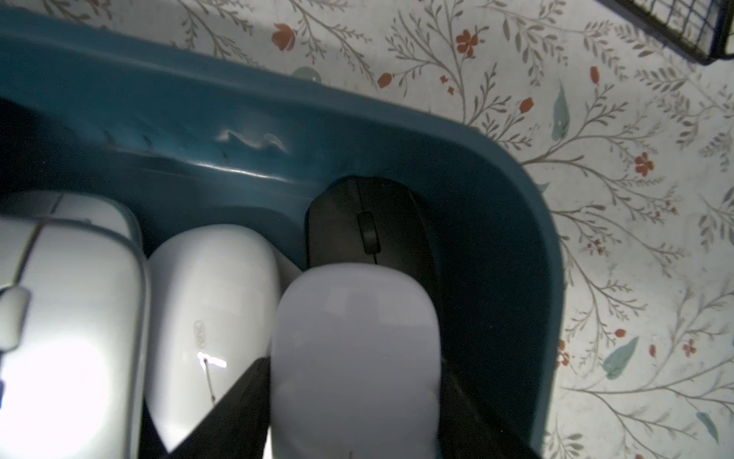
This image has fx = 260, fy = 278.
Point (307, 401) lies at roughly 8.1 cm from the camera.
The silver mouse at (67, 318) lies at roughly 7.1 cm from the camera.
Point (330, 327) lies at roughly 8.3 cm from the camera.
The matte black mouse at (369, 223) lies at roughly 11.3 cm from the camera.
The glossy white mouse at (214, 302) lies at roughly 9.8 cm from the camera.
